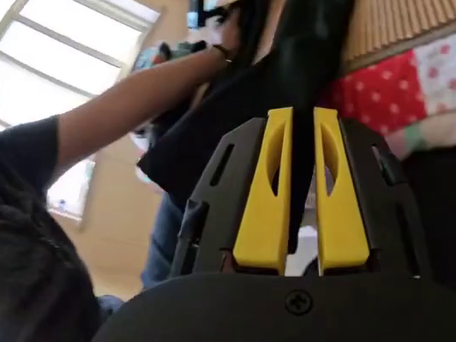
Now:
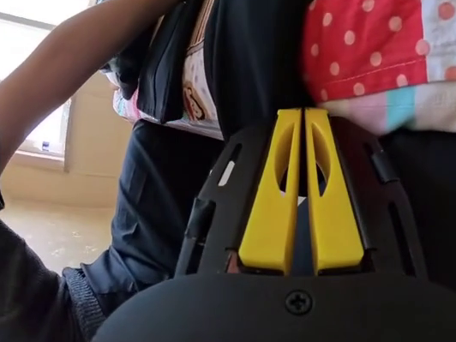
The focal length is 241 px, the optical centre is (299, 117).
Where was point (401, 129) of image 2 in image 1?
[414, 153]
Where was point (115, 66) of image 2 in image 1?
[150, 131]
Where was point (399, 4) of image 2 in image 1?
[405, 72]
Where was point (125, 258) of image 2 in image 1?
hidden
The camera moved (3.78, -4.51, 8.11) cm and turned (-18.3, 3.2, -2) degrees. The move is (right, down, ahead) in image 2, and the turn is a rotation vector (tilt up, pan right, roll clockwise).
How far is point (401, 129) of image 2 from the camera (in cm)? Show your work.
Same point in image 1: (414, 153)
Lens distortion: too large to triangulate
Depth by eye ≈ 16.2 cm
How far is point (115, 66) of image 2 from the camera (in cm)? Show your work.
Same point in image 1: (150, 131)
Lens distortion: too large to triangulate
Depth by eye ≈ 65.1 cm
